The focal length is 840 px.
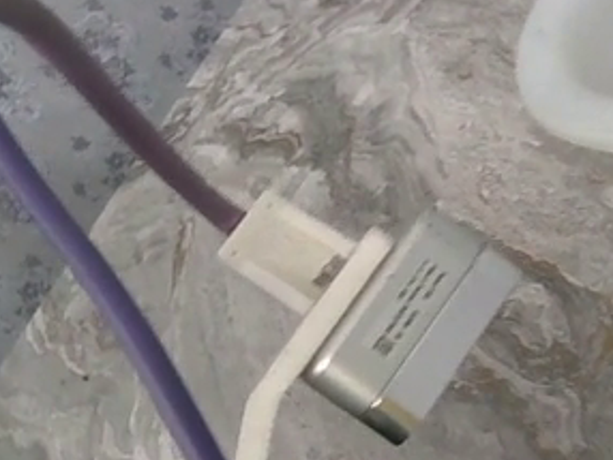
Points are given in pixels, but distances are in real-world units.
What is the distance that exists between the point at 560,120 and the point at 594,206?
123mm

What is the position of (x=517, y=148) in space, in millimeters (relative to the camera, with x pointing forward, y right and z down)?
(361, 91, -35)

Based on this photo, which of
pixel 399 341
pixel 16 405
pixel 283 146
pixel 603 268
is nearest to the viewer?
pixel 399 341

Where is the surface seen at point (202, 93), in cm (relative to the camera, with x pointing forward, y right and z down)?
(57.7, -6.6, -8.8)

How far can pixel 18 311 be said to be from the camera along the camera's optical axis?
2.084ft

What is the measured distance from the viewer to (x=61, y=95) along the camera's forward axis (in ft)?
2.045

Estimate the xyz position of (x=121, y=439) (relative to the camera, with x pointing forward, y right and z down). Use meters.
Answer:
(0.440, -0.096, 0.110)

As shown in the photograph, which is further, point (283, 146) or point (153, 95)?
point (153, 95)

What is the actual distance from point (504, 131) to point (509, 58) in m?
0.043

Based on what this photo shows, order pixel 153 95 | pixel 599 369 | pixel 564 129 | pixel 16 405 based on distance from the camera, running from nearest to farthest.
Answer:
1. pixel 564 129
2. pixel 599 369
3. pixel 16 405
4. pixel 153 95

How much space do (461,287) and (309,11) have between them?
1.352ft

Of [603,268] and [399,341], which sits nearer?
[399,341]

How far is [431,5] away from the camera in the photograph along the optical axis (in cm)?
45.7

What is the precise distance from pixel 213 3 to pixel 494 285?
1.825 ft

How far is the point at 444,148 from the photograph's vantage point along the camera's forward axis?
39.1 centimetres

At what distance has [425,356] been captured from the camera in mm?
152

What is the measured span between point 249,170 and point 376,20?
11.0 centimetres

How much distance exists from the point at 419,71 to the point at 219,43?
20.3 centimetres

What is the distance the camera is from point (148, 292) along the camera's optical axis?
0.494 m

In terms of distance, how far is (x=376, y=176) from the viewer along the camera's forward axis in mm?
414

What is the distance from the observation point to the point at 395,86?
44.1cm

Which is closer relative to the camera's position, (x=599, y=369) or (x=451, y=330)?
(x=451, y=330)

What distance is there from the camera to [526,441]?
282mm
